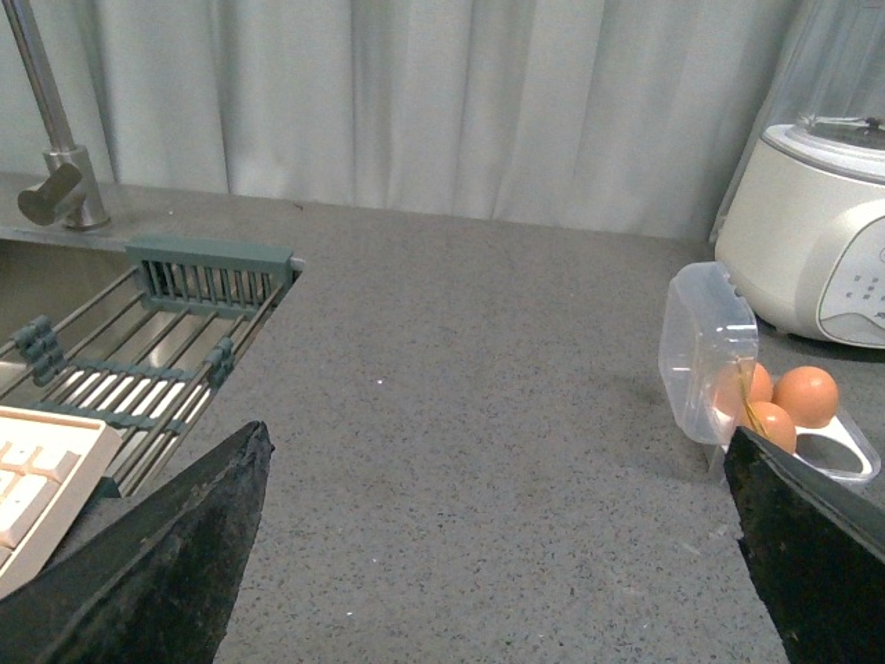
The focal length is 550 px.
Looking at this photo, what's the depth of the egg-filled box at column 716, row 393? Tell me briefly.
About 32.1 cm from the camera.
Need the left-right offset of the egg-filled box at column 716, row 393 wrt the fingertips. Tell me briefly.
About 15.2 cm right.
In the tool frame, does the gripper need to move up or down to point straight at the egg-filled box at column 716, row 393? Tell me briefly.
Shift down.
